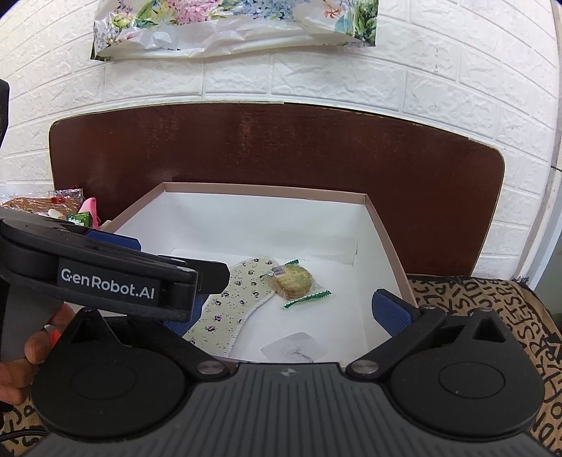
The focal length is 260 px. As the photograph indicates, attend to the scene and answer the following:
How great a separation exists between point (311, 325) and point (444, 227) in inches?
10.08

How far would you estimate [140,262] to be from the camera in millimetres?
80

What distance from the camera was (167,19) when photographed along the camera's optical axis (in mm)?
266

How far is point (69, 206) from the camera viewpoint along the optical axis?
0.359 metres

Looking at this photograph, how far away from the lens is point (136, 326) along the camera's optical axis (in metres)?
0.071

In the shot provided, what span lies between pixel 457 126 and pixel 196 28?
1.376ft

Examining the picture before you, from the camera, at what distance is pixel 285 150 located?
34.2cm

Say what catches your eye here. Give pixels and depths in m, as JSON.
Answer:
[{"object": "box", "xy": [383, 239], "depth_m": 0.260}]

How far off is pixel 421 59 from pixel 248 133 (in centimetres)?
28.6

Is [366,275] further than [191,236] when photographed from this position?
No

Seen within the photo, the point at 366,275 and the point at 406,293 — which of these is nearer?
the point at 406,293

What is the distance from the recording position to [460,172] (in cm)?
32.6

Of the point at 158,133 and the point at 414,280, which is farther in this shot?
the point at 414,280

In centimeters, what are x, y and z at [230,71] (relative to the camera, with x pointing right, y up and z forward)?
(-8.4, 22.6, 32.6)

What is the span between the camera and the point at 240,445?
34 mm

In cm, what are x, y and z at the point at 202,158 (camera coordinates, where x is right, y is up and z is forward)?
(-12.3, 10.0, 35.5)

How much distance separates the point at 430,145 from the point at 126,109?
0.461 metres

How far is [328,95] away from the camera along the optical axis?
337mm
